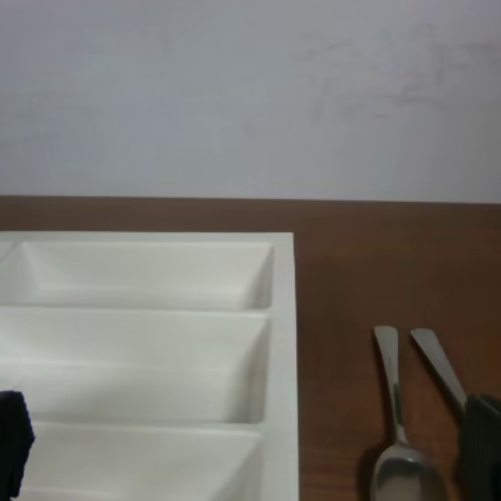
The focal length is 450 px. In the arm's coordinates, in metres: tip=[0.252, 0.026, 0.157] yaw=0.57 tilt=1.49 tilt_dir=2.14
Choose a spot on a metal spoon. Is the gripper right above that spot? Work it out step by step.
Metal spoon: at (405, 479)
Where the gripper would land: below the image
Error right in the image: about 0.090 m
Error up in the image: about 0.096 m
Image right, in the arm's axes = (cos(yaw), sin(yaw)) = (cos(0.57), sin(0.57)) = (0.842, 0.540)
Image up, in the arm's axes = (-sin(yaw), cos(yaw)) = (-0.540, 0.842)
Move = error right * image right + error up * image up = 0.090 * (0.842, 0.540) + 0.096 * (-0.540, 0.842) = (0.024, 0.129) m
New position = tip + move = (0.252, 0.026) + (0.024, 0.129) = (0.276, 0.155) m
Distance to move = sqrt(0.024^2 + 0.129^2) = 0.131 m
Lined up (within 0.02 m)? 0.131 >= 0.02, so no
